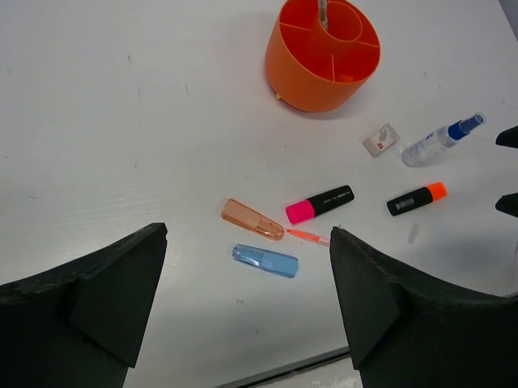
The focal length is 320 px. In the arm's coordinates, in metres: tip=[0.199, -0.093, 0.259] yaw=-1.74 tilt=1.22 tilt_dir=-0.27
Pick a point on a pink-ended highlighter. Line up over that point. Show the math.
Pink-ended highlighter: pixel (313, 206)
Going straight down, the gripper lands at: (197, 274)
Offset right in the image ≈ 0.146 m
Offset up in the image ≈ 0.092 m
Image right, in the arm's axes = (cos(yaw), sin(yaw)) = (cos(-1.74), sin(-1.74)) = (-0.168, -0.986)
Image up, in the arm's axes = (-sin(yaw), cos(yaw)) = (0.986, -0.168)
Move = offset right × image right + offset up × image up = 0.146 × (-0.168, -0.986) + 0.092 × (0.986, -0.168) = (0.066, -0.159) m
Target = tip + move = (0.199, -0.093) + (0.066, -0.159) = (0.265, -0.252) m
Length of the move = √(0.066² + (-0.159)²) = 0.172 m
Already lined up (within 0.02 m)? 0.172 ≥ 0.02, so no
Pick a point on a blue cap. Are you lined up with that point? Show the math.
Blue cap: pixel (281, 264)
Going straight down, the gripper lands at: (197, 274)
Offset right in the image ≈ 0.101 m
Offset up in the image ≈ 0.014 m
Image right, in the arm's axes = (cos(yaw), sin(yaw)) = (cos(-1.74), sin(-1.74)) = (-0.168, -0.986)
Image up, in the arm's axes = (-sin(yaw), cos(yaw)) = (0.986, -0.168)
Move = offset right × image right + offset up × image up = 0.101 × (-0.168, -0.986) + 0.014 × (0.986, -0.168) = (-0.003, -0.102) m
Target = tip + move = (0.199, -0.093) + (-0.003, -0.102) = (0.196, -0.195) m
Length of the move = √((-0.003)² + (-0.102)²) = 0.102 m
Lined up (within 0.02 m)? 0.102 ≥ 0.02, so no
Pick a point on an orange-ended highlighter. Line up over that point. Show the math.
Orange-ended highlighter: pixel (434, 191)
Going straight down, the gripper lands at: (197, 274)
Offset right in the image ≈ 0.349 m
Offset up in the image ≈ 0.132 m
Image right, in the arm's axes = (cos(yaw), sin(yaw)) = (cos(-1.74), sin(-1.74)) = (-0.168, -0.986)
Image up, in the arm's axes = (-sin(yaw), cos(yaw)) = (0.986, -0.168)
Move = offset right × image right + offset up × image up = 0.349 × (-0.168, -0.986) + 0.132 × (0.986, -0.168) = (0.072, -0.366) m
Target = tip + move = (0.199, -0.093) + (0.072, -0.366) = (0.271, -0.459) m
Length of the move = √(0.072² + (-0.366)²) = 0.373 m
Already lined up (within 0.02 m)? 0.373 ≥ 0.02, so no
